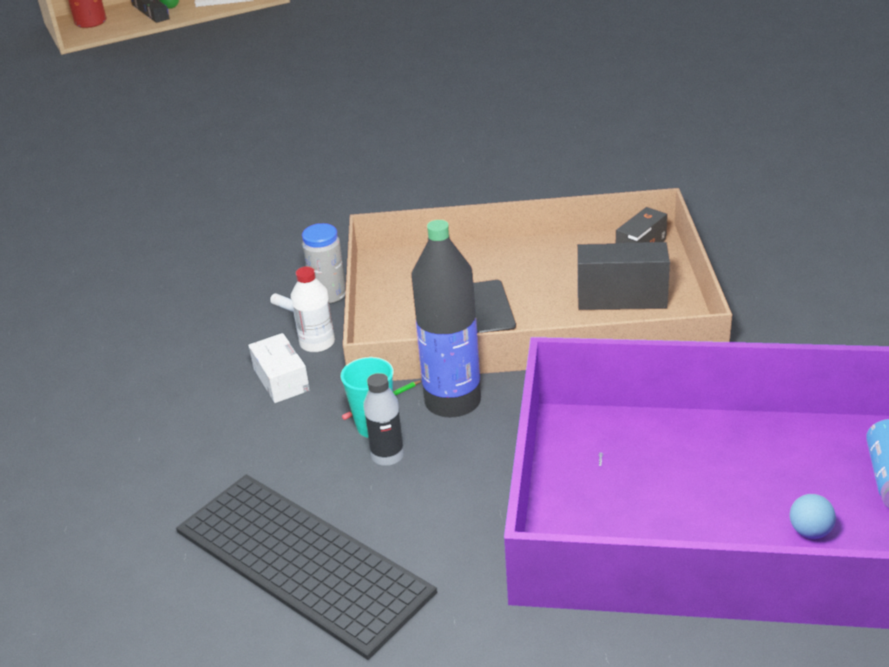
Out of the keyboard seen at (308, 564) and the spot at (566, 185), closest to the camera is the keyboard seen at (308, 564).
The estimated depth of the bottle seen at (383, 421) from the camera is 5.3 ft.
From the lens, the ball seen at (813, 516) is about 4.7 ft away.
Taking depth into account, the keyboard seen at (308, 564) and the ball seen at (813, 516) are 2.1 ft apart.
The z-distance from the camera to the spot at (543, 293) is 6.5 ft.
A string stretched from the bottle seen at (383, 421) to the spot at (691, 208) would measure 2.9 ft.
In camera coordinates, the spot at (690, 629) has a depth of 4.5 ft.
